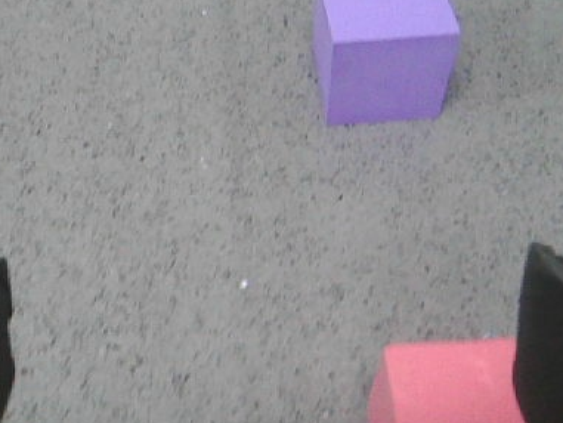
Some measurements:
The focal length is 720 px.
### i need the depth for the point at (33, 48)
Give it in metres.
0.415 m

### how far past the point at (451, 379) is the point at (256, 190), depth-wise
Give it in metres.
0.116 m

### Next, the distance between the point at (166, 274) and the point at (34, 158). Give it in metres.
0.100 m

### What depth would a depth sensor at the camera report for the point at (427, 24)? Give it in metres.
0.339 m

